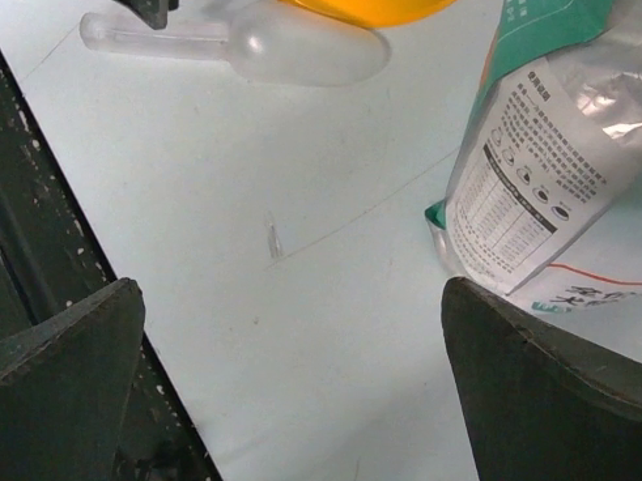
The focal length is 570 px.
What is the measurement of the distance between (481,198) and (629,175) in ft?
0.304

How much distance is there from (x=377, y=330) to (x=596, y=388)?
12.50 inches

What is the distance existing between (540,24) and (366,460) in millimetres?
282

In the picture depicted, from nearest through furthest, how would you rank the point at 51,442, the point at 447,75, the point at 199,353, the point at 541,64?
the point at 51,442, the point at 541,64, the point at 199,353, the point at 447,75

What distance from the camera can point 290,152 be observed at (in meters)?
0.420

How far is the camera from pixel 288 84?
0.430 m

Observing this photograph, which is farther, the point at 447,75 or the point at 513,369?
the point at 447,75

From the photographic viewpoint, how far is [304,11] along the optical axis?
44.2cm

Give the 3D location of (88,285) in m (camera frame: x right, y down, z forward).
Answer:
(-0.169, 0.033, 0.400)

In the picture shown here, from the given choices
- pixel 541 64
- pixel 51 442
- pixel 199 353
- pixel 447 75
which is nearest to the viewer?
pixel 51 442

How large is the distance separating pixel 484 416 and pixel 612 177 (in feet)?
0.449

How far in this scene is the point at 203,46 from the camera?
0.438 metres

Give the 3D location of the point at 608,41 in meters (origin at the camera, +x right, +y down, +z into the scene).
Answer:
(0.105, -0.073, 0.208)

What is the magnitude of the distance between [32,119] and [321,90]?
23.0cm

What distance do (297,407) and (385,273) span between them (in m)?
0.109

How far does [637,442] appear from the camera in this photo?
0.067 m

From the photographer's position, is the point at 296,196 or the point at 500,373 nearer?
the point at 500,373

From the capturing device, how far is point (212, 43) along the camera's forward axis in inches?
17.28

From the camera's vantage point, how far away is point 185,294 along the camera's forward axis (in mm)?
400

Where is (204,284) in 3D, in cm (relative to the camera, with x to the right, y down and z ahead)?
(-8.4, 3.1, 40.1)

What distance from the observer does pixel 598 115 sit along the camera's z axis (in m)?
0.211

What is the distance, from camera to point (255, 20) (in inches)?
17.24

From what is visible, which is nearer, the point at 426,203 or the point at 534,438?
the point at 534,438
